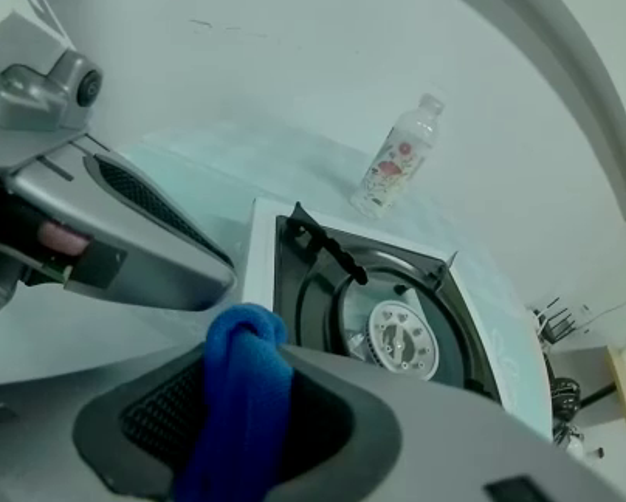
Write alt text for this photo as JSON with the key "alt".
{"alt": "A robot gripper holding a blue cloth near a stove, with a clear bottle standing behind it"}
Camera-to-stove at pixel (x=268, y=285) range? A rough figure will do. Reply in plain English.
16 cm, roughly.
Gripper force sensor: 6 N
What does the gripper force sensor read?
The gripper force sensor reads 6 N.
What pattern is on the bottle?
Red floral print
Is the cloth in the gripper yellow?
No, the cloth is blue.
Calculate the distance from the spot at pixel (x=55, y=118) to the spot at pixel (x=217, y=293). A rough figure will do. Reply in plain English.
~10 cm
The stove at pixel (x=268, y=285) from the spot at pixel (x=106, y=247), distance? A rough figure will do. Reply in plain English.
approx 11 cm
